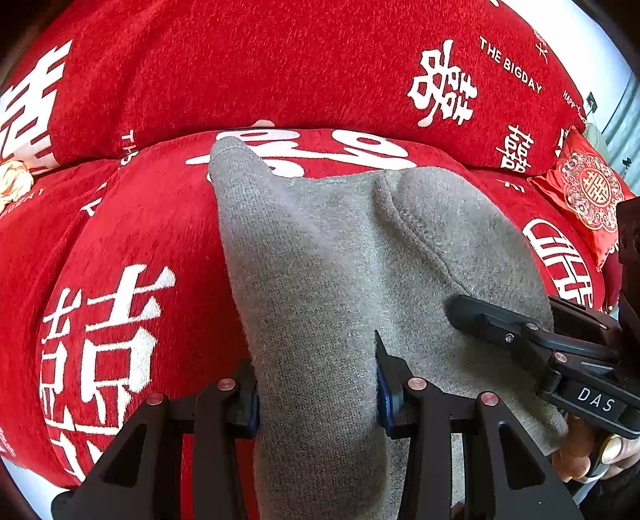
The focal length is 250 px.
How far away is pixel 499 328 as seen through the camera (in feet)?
0.307

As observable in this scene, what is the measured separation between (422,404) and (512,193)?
0.642 meters

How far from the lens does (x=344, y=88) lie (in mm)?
315

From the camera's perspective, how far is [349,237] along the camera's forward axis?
0.455ft

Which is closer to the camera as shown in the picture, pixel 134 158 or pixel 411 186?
pixel 411 186

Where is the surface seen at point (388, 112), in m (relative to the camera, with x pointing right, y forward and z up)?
(0.120, 0.366, 0.290)

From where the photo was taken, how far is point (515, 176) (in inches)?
20.52

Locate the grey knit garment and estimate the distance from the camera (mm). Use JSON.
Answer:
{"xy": [320, 280], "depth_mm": 99}

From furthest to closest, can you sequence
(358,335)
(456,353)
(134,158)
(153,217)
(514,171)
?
(514,171) > (134,158) > (153,217) > (456,353) > (358,335)

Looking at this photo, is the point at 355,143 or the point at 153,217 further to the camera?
the point at 355,143

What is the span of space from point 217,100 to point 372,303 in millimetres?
377

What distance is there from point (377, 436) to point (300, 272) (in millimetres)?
68

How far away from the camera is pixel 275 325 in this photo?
8.6cm

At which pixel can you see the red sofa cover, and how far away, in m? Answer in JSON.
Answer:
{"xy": [132, 224], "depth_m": 0.196}

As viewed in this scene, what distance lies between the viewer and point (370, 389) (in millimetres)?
77

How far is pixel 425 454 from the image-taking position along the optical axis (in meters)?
0.046

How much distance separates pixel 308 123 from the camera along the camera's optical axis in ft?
1.222

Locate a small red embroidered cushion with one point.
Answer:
[588,192]

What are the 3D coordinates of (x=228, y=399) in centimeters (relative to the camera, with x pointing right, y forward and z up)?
(-3.0, 6.8, -4.1)
